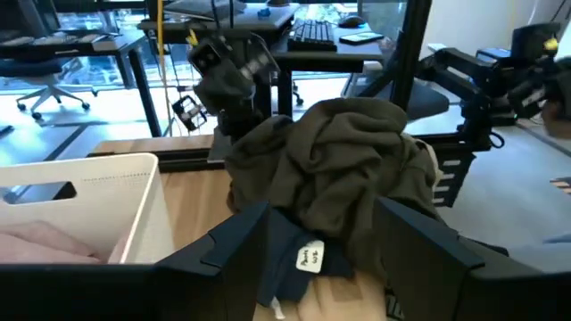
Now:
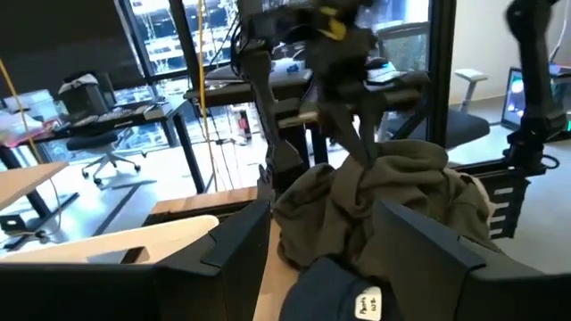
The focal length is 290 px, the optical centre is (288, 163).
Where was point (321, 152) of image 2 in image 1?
[285, 106]
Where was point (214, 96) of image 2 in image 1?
[173, 31]
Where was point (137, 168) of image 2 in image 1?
[86, 106]
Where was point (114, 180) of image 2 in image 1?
[57, 117]
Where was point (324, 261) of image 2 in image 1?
[271, 213]
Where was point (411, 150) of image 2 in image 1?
[372, 109]
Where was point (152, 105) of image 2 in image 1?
[102, 35]
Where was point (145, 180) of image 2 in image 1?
[95, 121]
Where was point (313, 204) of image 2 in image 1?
[267, 156]
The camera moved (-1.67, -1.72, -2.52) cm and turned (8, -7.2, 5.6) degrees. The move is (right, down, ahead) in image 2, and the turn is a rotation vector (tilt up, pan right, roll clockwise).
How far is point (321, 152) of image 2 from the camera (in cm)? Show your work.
Same point in image 1: (285, 106)
Lens distortion: small
Corrected for the turn = (285, 106) rotated by (-8, 7.2, -5.6) degrees = (318, 146)
Shift in y = 146 - 152 = -6 px, too small to triangulate
Depth ≈ 150.3 cm
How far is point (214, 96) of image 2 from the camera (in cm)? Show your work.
Same point in image 1: (173, 31)
Lens distortion: small
Corrected for the turn = (173, 31) rotated by (-8, 7.2, -5.6) degrees = (208, 90)
Shift in x = 208 - 214 = -6 px, too small to triangulate
Depth ≈ 121.3 cm
